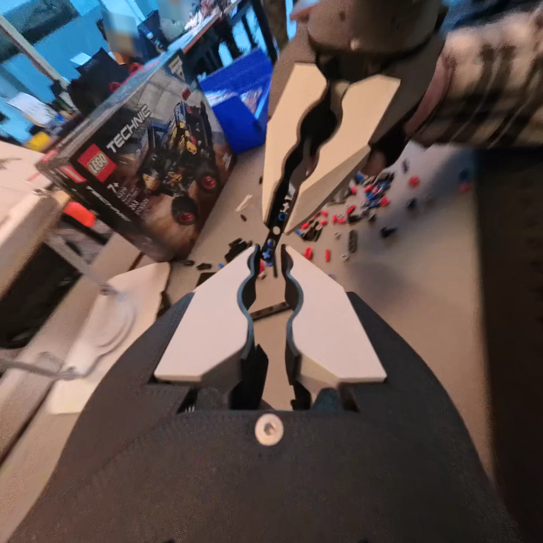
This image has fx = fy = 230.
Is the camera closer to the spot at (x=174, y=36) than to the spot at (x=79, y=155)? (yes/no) no
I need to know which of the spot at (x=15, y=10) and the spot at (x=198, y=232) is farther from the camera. the spot at (x=15, y=10)
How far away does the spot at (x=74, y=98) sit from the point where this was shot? 2.840 m
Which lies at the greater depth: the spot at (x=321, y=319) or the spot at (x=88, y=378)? the spot at (x=88, y=378)
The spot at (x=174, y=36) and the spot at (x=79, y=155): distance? 3.319 m
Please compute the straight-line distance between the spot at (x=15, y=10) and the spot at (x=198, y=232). 7.166 m
